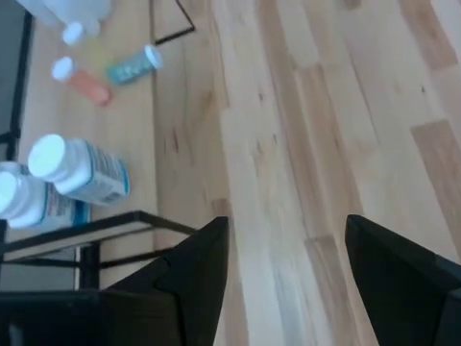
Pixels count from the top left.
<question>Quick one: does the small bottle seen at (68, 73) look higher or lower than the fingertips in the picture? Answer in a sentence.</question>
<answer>The small bottle seen at (68, 73) is higher in the picture.</answer>
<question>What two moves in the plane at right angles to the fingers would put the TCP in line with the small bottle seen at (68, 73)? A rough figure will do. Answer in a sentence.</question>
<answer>Adjust 211mm left and 46mm up.</answer>
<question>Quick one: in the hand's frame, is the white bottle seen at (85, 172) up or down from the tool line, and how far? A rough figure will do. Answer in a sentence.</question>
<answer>Move 35mm down.</answer>
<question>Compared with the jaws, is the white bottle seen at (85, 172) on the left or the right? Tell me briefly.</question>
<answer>Left, I think.</answer>
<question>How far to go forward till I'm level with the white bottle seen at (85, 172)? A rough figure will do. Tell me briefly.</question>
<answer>161mm from the fingertips.</answer>
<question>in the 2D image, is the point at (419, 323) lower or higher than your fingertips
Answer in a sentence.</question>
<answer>In the 2D image, the point at (419, 323) appears lower than the fingertips.</answer>
